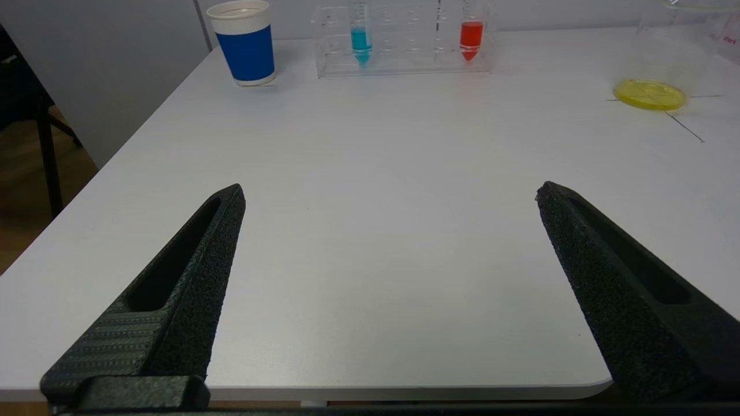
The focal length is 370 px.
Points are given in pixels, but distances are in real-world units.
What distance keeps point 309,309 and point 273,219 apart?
0.09 metres

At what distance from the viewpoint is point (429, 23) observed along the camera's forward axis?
22.44 inches

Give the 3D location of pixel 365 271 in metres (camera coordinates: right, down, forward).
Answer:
(-0.001, 0.046, 0.260)

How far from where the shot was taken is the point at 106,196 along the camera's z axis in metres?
0.34

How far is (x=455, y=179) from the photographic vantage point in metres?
0.33

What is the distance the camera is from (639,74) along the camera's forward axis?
15.85 inches

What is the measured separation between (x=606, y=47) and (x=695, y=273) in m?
0.43

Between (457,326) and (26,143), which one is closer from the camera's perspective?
(457,326)

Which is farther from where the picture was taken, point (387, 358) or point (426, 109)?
point (426, 109)

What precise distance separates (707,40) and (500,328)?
364 millimetres

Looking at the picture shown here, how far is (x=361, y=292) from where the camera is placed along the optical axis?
0.25 m

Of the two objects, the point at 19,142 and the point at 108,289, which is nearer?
the point at 108,289

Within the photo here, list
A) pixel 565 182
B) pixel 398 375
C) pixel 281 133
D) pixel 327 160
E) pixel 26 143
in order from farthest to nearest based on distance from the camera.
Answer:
pixel 26 143 → pixel 281 133 → pixel 327 160 → pixel 565 182 → pixel 398 375

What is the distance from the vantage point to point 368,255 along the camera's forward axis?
271 mm

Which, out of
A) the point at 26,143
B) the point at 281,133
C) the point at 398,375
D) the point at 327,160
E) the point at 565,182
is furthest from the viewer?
the point at 26,143

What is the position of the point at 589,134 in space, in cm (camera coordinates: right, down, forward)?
(22.4, -7.1, 37.2)

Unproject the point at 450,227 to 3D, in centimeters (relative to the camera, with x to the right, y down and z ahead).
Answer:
(6.5, 1.7, 28.7)

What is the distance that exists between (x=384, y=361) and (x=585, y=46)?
575mm

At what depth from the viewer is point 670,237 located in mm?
268

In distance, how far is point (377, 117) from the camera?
0.42 meters

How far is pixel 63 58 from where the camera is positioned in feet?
2.54

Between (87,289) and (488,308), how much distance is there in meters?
0.28

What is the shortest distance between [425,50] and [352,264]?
0.36m
